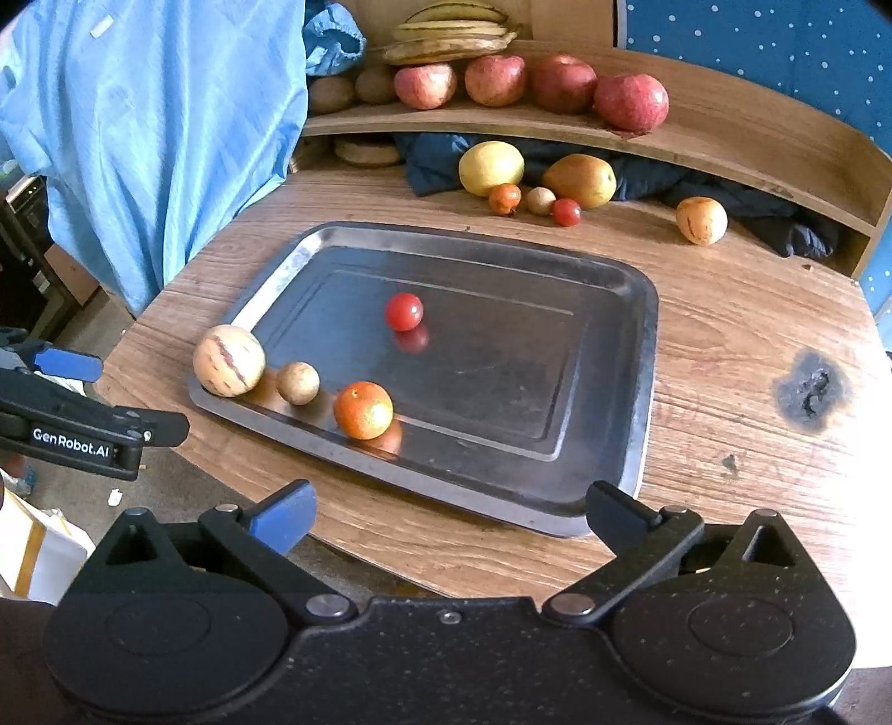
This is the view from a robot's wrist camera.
### Is the purple-streaked cream melon to the right of the red tomato near column 403, row 312 or to the left of it, in the image?
Left

### The silver tray near column 624, row 357 is where the orange mandarin has to end up. Which way does it move, left or right?
Right

### left or right: which way does the red tomato near column 403, row 312 go to reach the blue cloth near column 150, row 129?
Left

